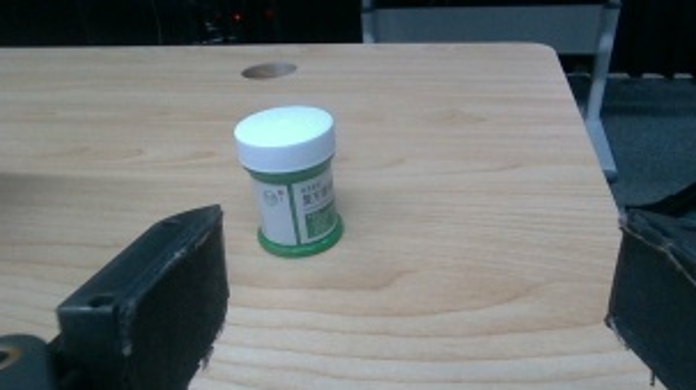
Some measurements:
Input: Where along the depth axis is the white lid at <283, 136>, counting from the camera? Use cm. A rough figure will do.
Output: 19 centimetres
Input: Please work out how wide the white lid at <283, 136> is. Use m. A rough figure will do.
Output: 0.04 metres
